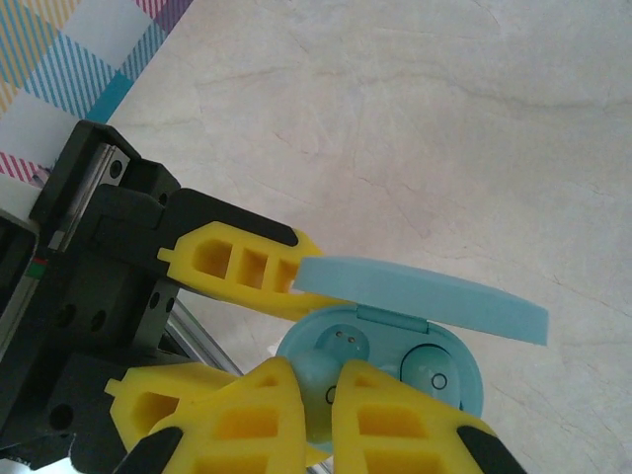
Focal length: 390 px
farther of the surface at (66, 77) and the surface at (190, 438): surface at (66, 77)
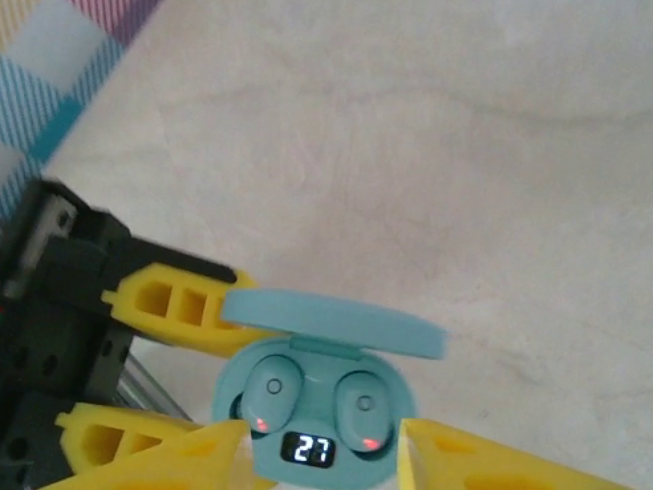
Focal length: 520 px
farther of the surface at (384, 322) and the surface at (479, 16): surface at (479, 16)
